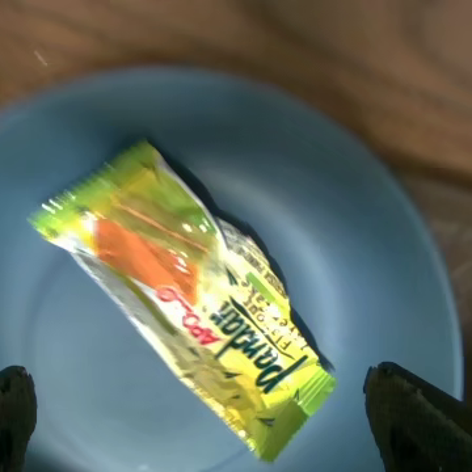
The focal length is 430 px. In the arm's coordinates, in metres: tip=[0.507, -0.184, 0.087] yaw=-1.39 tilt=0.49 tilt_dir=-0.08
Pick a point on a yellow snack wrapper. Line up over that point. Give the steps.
Yellow snack wrapper: at (177, 266)
Going straight down, the gripper lands at: (168, 323)
Gap right in the picture ≈ 0.003 m
Gap up in the picture ≈ 0.023 m
Picture right, in the arm's axes = (cos(yaw), sin(yaw)) = (cos(-1.39), sin(-1.39)) = (0.180, -0.984)
Picture up, in the arm's axes = (-sin(yaw), cos(yaw)) = (0.984, 0.180)
Move = gap right × picture right + gap up × picture up = 0.003 × (0.180, -0.984) + 0.023 × (0.984, 0.180) = (0.023, 0.001) m
Target = tip + move = (0.507, -0.184) + (0.023, 0.001) = (0.530, -0.183) m
Length of the move = √(0.023² + 0.001²) = 0.023 m
Lined up before moving (within 0.02 m)? 0.023 ≥ 0.02, so no
